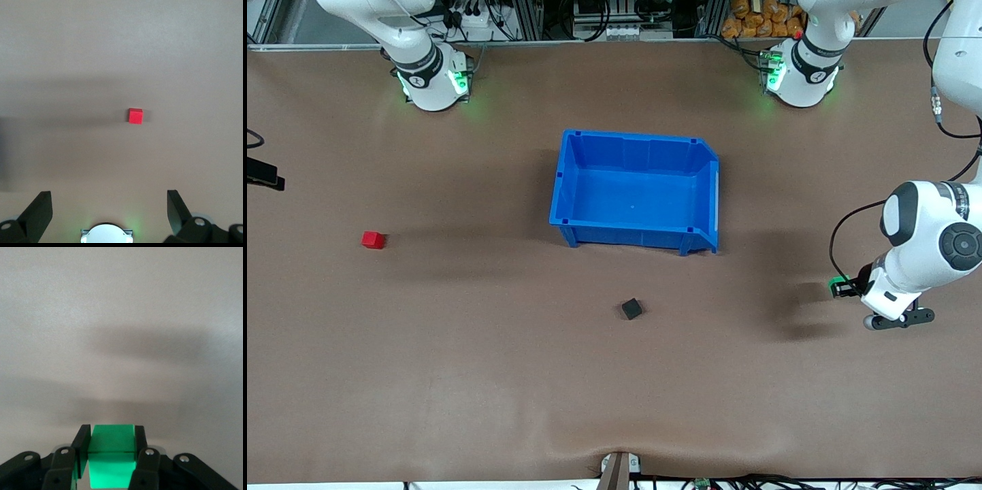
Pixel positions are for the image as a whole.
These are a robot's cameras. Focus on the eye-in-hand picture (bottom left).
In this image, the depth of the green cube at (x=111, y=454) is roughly 14 cm.
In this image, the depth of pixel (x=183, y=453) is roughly 11 cm.
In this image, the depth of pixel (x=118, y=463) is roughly 14 cm.
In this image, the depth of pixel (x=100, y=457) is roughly 14 cm.
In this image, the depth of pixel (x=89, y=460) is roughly 14 cm.
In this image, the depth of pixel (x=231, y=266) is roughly 18 cm.
